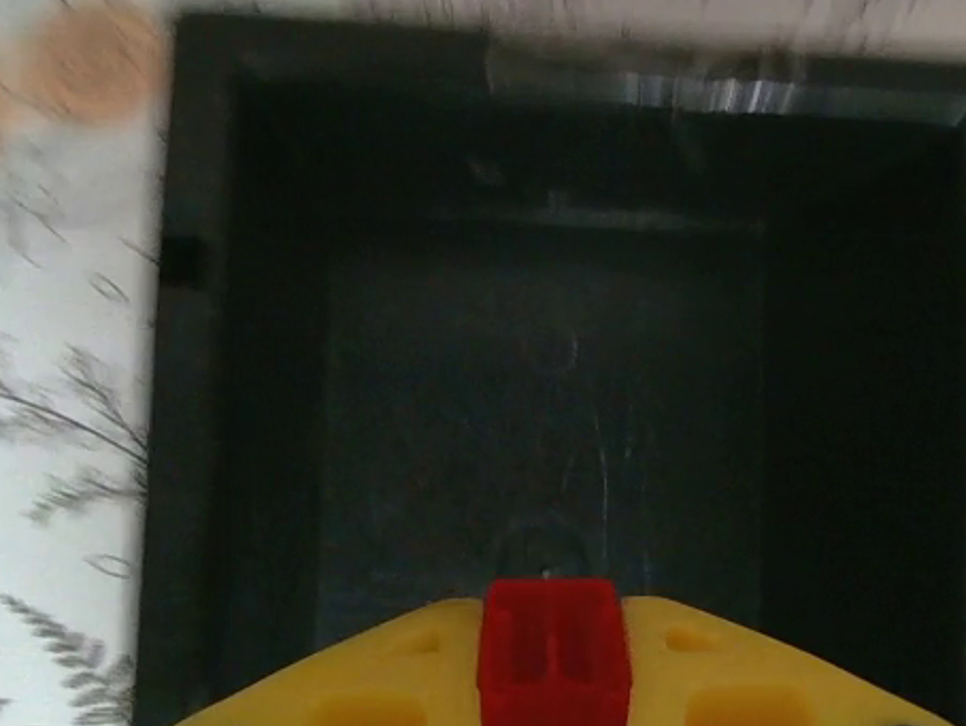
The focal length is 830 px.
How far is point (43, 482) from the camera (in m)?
0.176
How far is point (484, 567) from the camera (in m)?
0.183
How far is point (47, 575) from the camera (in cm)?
17.5
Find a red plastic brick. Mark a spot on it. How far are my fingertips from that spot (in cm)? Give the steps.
Where the fingertips would meet: pixel (553, 641), depth ≈ 9.4 cm
Red plastic brick: pixel (579, 639), depth ≈ 7.4 cm
Forward = object depth - fingertip depth = 7.4 - 9.4 = -2.0 cm
Right of the fingertips ≈ 0.2 cm
Down from the fingertips ≈ -0.7 cm
Distance = √(forward² + right² + down²) = √((-2.0)² + 0.2² + (-0.7)²) = 2.1 cm
